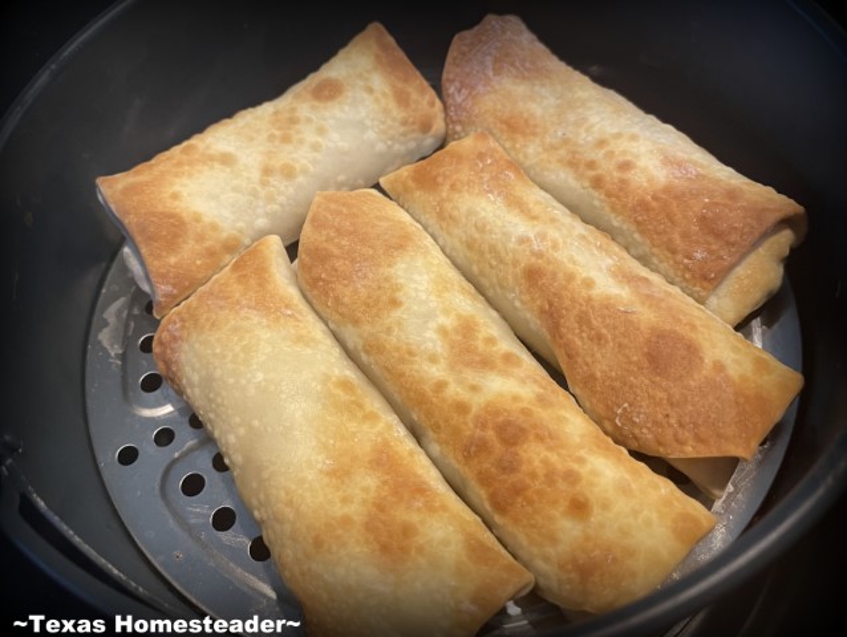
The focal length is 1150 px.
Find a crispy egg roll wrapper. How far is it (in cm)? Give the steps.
Location: (493, 409)
Opposite edges: (309, 210), (652, 588)
Apparent size = √((652 - 309)² + (588 - 210)²) = 510 px
Real size ≈ 12.0 cm
Distance from the camera = focal length · real size / apparent size = 1150 · 12.0 / 510 = 27.1 cm
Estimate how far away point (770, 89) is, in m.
0.323
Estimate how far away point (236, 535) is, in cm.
28.4
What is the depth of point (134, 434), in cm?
30.0
